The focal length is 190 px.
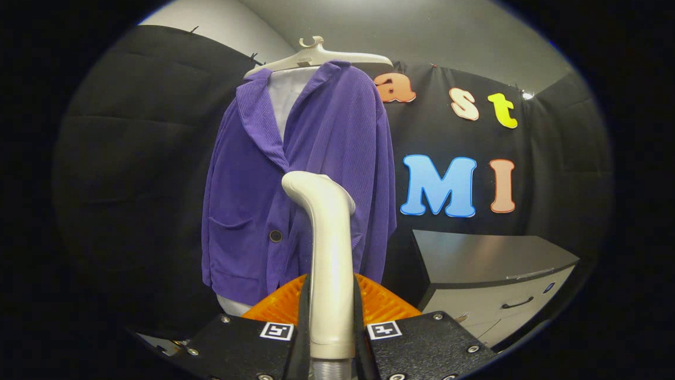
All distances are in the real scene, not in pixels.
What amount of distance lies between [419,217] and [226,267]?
76.0 cm

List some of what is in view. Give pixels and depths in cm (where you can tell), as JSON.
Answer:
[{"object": "steamer handle", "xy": [330, 267]}, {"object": "hanger", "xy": [316, 58]}, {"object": "lighter garment", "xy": [285, 99], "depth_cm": 33.6}, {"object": "purple jacket", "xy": [250, 188], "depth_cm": 31.4}, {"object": "cabinet", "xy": [495, 279]}]

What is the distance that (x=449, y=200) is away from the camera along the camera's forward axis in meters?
0.764

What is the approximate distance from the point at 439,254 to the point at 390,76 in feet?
3.384

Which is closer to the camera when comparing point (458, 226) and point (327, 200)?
point (327, 200)

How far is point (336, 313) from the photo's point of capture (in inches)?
3.26

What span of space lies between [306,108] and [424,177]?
0.672 m

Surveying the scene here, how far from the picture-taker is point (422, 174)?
0.806 meters

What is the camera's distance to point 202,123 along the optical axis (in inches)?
28.06

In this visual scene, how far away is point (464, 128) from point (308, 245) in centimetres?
94.4

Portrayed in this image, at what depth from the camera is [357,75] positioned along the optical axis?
0.307m

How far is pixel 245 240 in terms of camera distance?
314mm

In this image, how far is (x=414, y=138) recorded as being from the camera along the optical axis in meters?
0.826

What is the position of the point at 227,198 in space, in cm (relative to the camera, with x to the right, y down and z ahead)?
(-20.8, 1.9, 32.4)

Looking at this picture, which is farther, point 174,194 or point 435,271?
point 174,194

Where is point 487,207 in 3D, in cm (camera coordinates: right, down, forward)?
(70.7, 8.9, 70.5)

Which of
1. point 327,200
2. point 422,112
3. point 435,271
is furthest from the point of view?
point 422,112

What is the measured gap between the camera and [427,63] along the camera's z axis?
2.721ft
